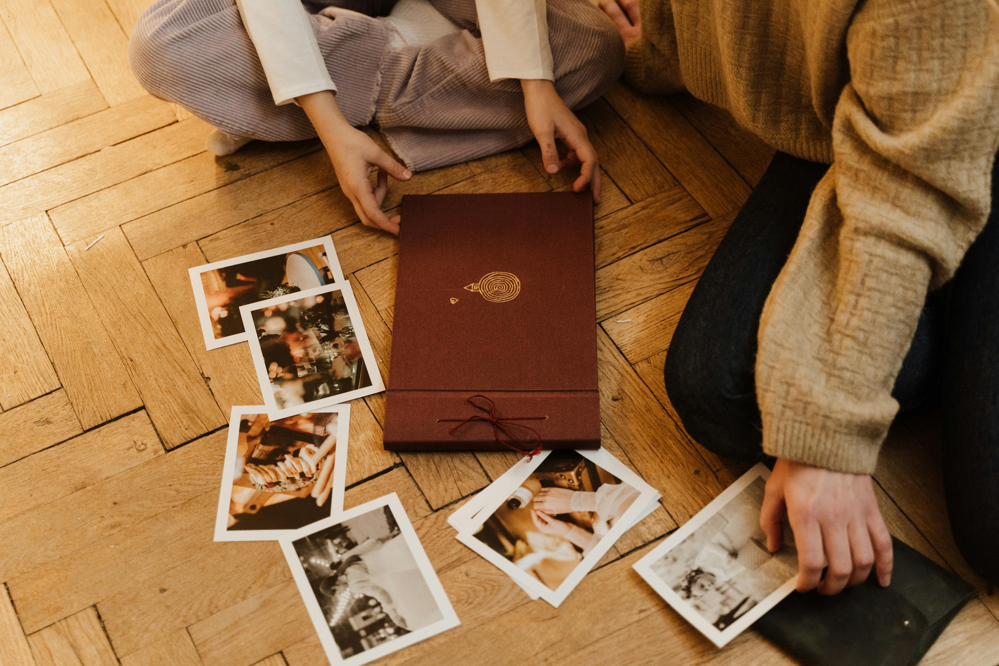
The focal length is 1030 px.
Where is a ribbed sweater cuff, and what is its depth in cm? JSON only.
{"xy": [821, 446], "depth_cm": 80.2}
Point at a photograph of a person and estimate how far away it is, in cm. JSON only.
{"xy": [557, 519], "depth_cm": 92.6}
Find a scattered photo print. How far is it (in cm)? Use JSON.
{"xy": [724, 562], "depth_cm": 89.1}
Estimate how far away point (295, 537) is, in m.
0.926
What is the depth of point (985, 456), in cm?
83.9
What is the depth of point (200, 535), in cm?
93.3
